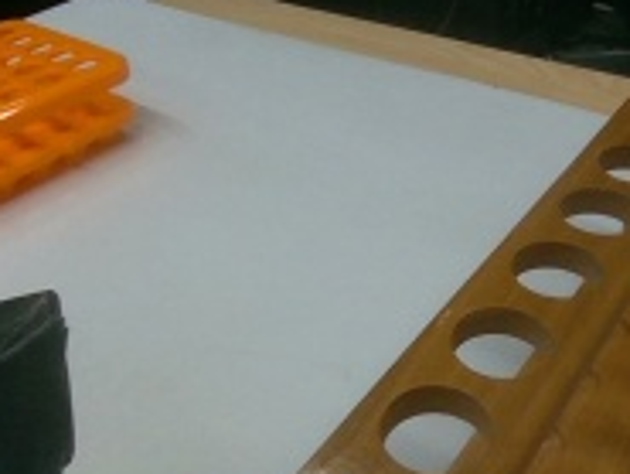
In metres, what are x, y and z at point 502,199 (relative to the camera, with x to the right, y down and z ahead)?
(0.092, -0.018, 0.360)

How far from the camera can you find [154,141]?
43.9cm

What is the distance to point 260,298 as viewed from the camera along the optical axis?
0.32 m

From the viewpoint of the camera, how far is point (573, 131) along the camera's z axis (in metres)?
0.41

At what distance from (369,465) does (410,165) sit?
0.27 m

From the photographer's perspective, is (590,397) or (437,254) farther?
(437,254)

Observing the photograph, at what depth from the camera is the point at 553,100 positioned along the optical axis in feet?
1.59

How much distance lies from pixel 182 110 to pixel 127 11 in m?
0.21

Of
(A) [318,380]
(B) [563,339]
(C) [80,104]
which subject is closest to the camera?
(B) [563,339]

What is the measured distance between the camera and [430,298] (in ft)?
1.00

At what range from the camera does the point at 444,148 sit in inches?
15.96

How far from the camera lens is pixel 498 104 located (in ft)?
1.45

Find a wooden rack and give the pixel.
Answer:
(553,281)

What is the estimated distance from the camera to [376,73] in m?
0.49

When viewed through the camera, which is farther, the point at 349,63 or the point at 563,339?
the point at 349,63

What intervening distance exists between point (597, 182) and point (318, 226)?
0.17 metres

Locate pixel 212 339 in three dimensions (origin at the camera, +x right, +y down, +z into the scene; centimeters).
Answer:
(-4.0, 4.1, 29.8)

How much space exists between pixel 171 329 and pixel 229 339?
1.03 inches
